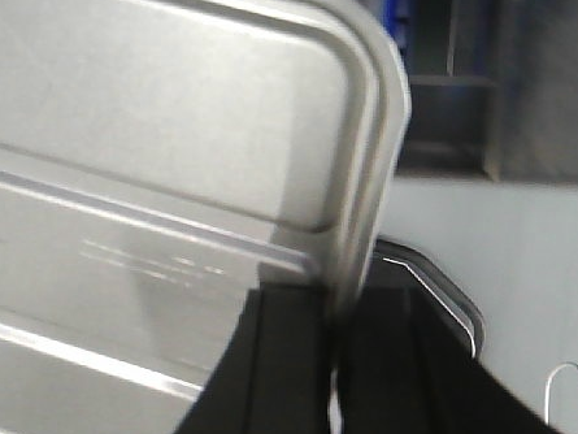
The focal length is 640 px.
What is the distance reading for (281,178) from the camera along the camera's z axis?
0.135m

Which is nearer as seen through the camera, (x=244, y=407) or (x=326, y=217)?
(x=244, y=407)

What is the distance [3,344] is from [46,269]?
26 millimetres

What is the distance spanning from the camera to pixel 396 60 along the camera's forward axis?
0.118m

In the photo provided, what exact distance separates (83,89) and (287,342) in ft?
0.240

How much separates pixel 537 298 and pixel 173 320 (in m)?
0.876

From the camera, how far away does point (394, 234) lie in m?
1.046

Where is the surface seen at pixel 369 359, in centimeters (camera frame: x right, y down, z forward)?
(1.2, 2.1, 9.7)

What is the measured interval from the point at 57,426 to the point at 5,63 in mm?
93

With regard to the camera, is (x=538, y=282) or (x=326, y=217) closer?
(x=326, y=217)

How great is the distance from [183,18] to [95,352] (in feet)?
0.284

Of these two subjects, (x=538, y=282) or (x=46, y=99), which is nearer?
(x=46, y=99)

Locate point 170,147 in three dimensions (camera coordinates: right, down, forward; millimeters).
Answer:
(-25, -15, 138)

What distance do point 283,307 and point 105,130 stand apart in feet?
0.194

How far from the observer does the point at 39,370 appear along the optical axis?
0.562 ft

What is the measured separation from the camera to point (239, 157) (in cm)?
13.5

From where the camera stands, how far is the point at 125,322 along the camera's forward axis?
0.525ft

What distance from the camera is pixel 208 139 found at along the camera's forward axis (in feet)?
0.442

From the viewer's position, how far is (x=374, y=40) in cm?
11.8

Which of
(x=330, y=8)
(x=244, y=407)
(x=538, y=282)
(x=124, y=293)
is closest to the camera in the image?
(x=244, y=407)

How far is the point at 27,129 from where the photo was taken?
0.146 m

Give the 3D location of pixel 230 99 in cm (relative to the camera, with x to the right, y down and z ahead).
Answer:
(-1.2, -2.4, 13.0)

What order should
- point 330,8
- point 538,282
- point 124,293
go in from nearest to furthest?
point 330,8
point 124,293
point 538,282
